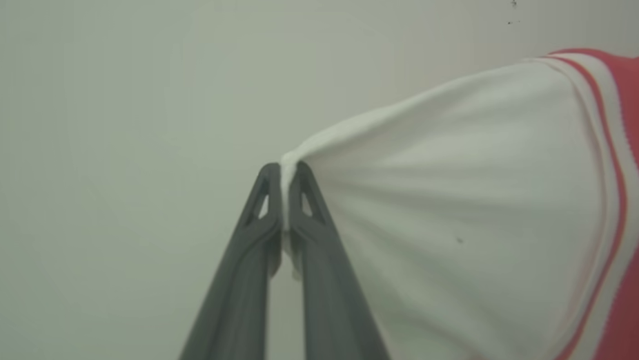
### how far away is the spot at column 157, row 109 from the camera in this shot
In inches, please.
14.1 in.

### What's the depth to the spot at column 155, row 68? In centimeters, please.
34.9 cm.

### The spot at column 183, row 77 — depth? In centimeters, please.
36.1 cm.

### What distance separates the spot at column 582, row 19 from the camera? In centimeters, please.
33.6 cm.

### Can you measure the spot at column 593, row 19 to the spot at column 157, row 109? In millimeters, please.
469 mm.

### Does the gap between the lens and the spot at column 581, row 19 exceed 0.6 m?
No.

